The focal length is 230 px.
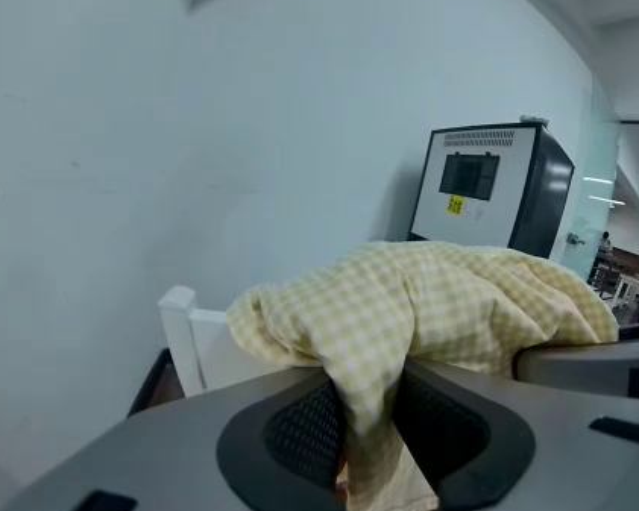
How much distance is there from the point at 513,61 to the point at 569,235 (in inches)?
51.71

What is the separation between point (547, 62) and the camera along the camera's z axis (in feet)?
2.347

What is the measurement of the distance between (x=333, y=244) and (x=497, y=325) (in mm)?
892

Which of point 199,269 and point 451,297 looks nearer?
point 451,297

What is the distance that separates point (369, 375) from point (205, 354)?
0.184 meters

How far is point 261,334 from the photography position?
11.0 cm

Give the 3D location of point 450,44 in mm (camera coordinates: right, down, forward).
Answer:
(558, -1005, 711)

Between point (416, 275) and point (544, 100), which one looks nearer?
point (416, 275)

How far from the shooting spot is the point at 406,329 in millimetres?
90

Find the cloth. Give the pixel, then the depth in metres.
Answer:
[434,293], 0.094 metres

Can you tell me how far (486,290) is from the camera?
0.299ft

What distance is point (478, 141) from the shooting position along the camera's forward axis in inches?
20.97

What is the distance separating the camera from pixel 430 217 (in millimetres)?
740

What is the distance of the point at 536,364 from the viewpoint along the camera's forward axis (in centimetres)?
8.2

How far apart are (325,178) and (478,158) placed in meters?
0.566

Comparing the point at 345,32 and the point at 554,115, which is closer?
the point at 345,32

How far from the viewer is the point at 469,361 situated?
0.092m

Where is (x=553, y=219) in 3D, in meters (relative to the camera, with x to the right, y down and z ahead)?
(0.751, -0.115, 0.500)
